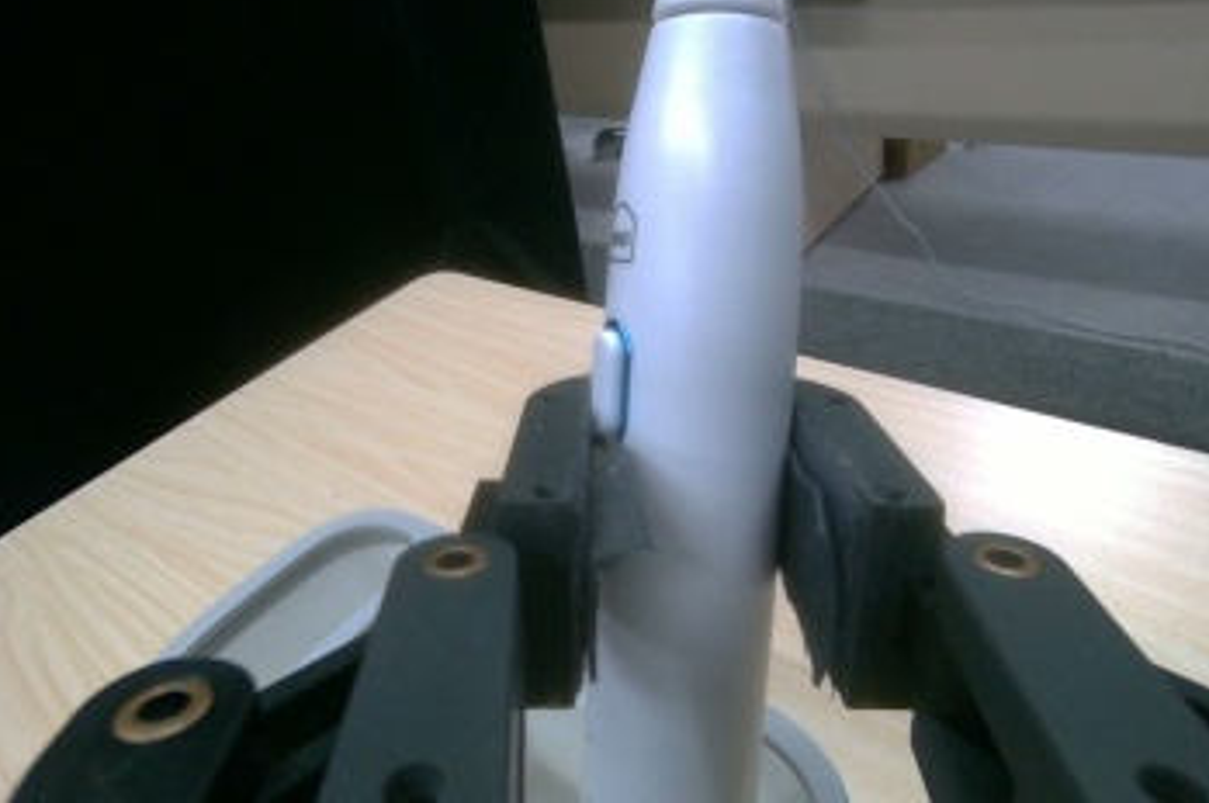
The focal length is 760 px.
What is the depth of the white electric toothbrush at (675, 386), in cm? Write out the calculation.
True size ≈ 2.3 cm
Edges: (593, 381), (790, 393)
Size in pixels = √((790 - 593)² + (393 - 381)²) = 197 px
Depth = focal length · true size / size in pixels = 760 · 2.3 / 197 = 8.9 cm
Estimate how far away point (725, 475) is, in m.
0.087
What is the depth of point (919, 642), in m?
0.073
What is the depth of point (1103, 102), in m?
1.191
